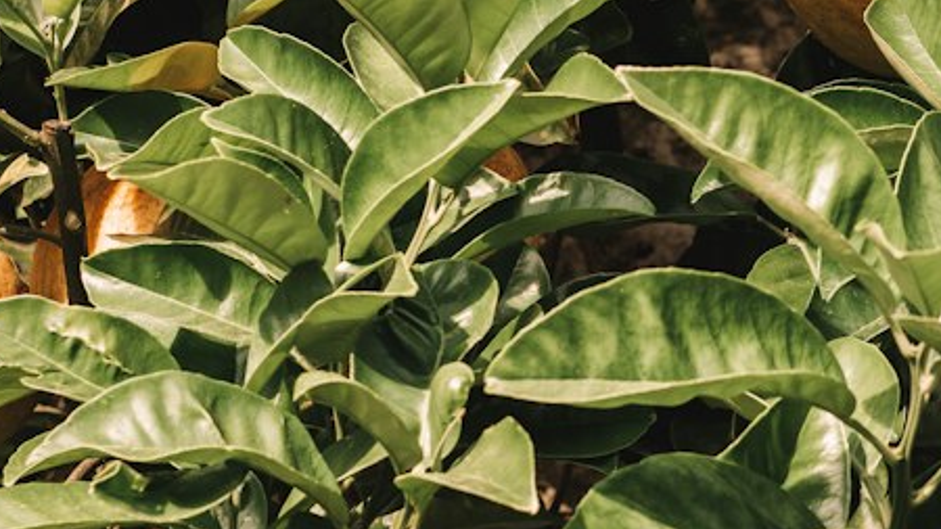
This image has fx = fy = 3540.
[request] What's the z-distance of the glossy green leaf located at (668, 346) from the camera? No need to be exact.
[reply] 71 centimeters, roughly.
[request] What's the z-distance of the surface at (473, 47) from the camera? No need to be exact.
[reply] 80 centimeters, roughly.
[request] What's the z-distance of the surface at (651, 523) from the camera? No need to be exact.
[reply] 71 centimeters, roughly.
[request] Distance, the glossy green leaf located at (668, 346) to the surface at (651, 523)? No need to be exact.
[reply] My estimate is 4 centimeters.
